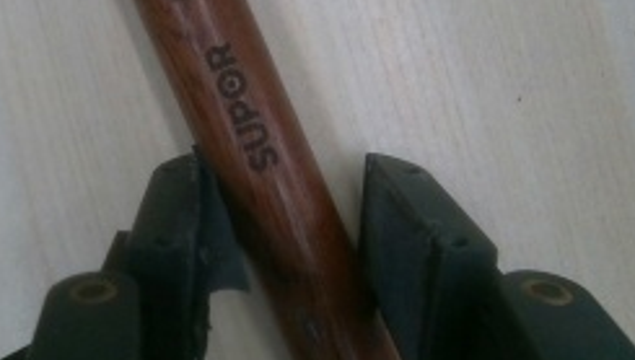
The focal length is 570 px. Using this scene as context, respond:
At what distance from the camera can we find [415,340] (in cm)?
7.7

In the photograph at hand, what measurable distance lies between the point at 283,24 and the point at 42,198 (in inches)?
2.38

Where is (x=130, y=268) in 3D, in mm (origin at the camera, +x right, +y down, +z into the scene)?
(-23, 11, 67)

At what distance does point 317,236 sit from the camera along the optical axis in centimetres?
8.7

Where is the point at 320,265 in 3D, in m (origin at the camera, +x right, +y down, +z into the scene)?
(0.000, 0.013, 0.087)

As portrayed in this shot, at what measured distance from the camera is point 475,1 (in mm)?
116

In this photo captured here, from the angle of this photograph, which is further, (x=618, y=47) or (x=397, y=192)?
(x=618, y=47)

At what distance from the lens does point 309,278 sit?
0.286 ft

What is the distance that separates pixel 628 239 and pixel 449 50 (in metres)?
0.054

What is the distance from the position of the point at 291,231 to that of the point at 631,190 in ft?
0.257

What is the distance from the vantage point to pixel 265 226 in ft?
0.282

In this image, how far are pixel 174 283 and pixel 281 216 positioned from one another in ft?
0.075

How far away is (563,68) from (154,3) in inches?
3.26

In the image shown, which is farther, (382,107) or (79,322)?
(382,107)

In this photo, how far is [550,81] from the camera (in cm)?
12.0

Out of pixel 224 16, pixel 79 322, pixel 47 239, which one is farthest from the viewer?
pixel 47 239

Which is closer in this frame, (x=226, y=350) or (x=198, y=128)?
(x=198, y=128)

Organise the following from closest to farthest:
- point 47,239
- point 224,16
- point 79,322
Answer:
point 79,322, point 224,16, point 47,239

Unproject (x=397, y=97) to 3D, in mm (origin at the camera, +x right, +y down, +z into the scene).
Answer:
(16, -17, 116)

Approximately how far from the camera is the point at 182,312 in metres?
0.068

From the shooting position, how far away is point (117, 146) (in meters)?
0.110

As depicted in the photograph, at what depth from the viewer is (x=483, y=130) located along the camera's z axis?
4.71 inches

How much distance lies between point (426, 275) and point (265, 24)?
0.061 m
